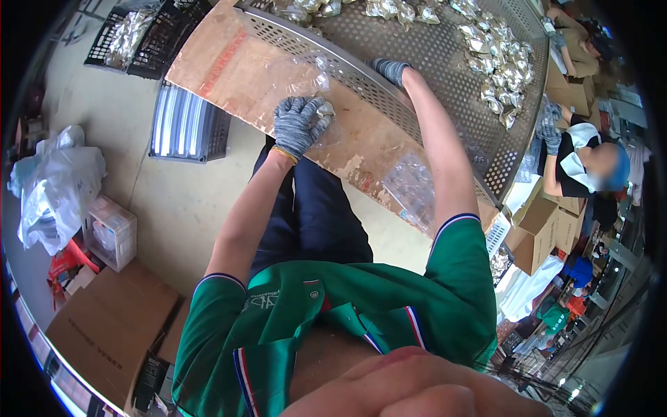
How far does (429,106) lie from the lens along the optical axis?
0.295 m

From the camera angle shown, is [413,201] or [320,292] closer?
[320,292]

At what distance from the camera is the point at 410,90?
1.074ft

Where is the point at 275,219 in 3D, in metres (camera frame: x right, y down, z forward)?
(-0.129, 0.017, 0.485)

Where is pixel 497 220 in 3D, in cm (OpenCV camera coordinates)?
(111.7, 5.7, 112.3)

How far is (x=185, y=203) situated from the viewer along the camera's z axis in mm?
942

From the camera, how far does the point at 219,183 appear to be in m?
0.952

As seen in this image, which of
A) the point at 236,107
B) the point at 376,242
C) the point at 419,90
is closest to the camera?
the point at 419,90

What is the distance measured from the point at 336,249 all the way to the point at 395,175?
0.242 meters

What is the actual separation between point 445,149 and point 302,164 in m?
0.343

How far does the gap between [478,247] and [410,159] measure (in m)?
0.355

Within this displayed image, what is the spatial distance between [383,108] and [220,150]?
29.61 inches

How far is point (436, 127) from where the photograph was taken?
0.288 metres

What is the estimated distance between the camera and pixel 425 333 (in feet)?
0.581

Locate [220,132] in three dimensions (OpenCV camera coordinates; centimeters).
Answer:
(-48.9, -35.1, 81.1)

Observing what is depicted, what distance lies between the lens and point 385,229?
1.175 m

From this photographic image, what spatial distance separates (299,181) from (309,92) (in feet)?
0.726

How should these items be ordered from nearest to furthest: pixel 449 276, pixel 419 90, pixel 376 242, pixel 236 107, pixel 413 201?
pixel 449 276
pixel 419 90
pixel 236 107
pixel 413 201
pixel 376 242

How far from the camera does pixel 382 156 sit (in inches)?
20.32

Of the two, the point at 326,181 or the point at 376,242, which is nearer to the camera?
the point at 326,181

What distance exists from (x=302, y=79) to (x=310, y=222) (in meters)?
0.345

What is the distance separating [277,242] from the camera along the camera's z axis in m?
0.488
